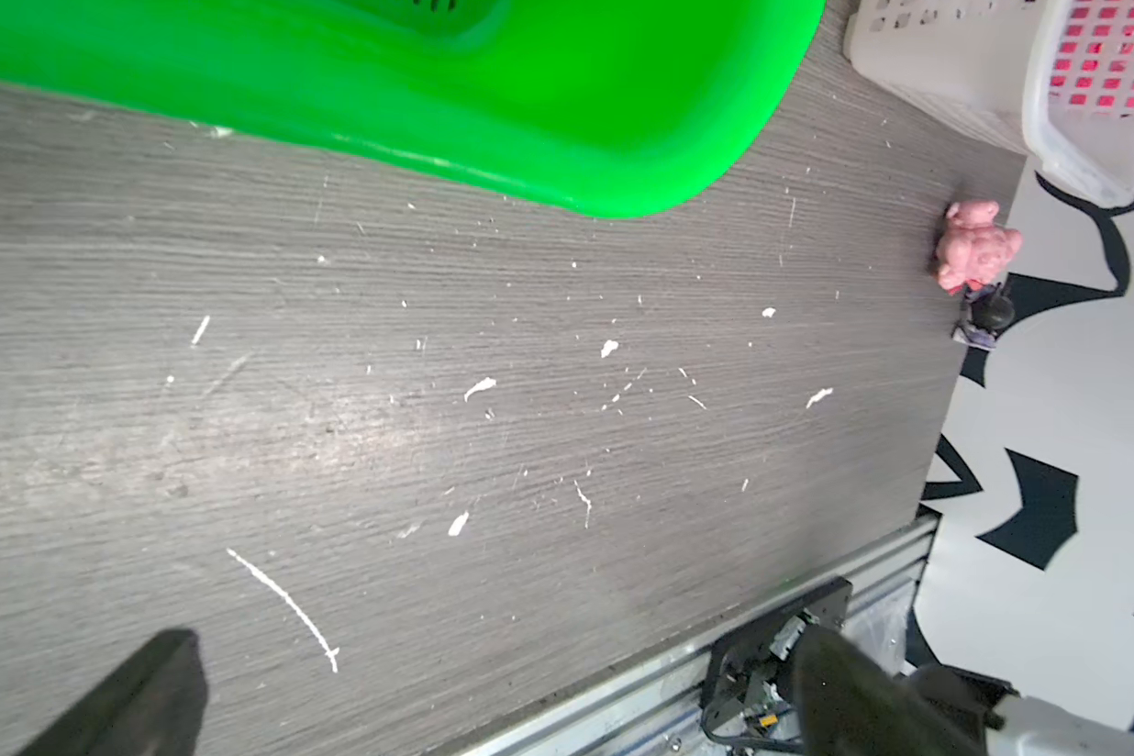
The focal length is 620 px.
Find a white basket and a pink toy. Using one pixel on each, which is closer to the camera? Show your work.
White basket: at (1027, 25), depth ≈ 25.6 cm
Pink toy: at (977, 246), depth ≈ 46.9 cm
Comparison: 25.6 < 46.9
Closer: white basket
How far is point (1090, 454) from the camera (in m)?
0.583
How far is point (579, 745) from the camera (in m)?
0.373
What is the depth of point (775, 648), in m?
0.476
